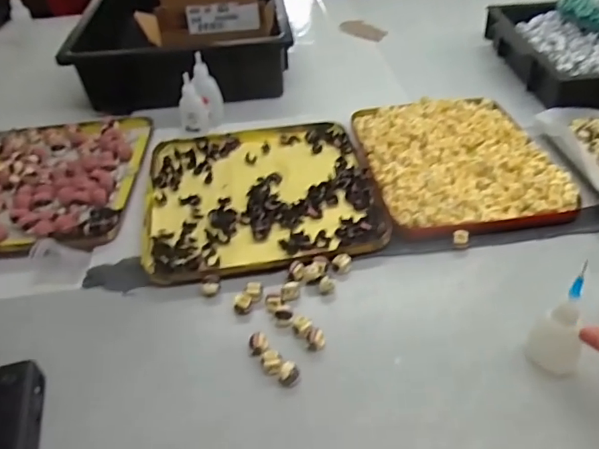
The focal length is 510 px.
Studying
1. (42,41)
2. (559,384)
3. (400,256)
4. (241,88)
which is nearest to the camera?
(559,384)

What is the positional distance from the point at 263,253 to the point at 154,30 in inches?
17.72

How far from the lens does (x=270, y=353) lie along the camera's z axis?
0.394 meters

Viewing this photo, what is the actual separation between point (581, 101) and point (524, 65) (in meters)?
0.107

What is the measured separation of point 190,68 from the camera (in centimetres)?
64.7

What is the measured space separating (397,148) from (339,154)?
7.2 cm

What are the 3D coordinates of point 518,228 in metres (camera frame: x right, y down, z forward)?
(0.216, 0.004, 0.493)

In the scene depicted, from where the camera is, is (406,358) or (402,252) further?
(402,252)

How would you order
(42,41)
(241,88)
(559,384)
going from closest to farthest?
(559,384)
(241,88)
(42,41)

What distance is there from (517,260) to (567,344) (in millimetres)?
116

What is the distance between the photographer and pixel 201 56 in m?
0.649

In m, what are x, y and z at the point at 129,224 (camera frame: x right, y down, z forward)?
(-0.177, 0.000, 0.531)

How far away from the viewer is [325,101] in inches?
31.83

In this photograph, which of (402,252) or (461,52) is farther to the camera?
(461,52)

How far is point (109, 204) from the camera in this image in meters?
0.562

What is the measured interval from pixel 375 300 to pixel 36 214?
0.368 m

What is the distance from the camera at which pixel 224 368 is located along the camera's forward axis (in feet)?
1.301

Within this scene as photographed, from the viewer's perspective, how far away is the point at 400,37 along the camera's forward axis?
0.893 m

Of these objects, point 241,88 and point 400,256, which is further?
point 241,88

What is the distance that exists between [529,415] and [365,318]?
145mm

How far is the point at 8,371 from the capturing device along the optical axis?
0.382 m

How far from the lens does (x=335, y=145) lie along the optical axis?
62.8cm

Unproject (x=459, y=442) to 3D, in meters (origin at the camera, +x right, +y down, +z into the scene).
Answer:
(0.109, 0.149, 0.341)
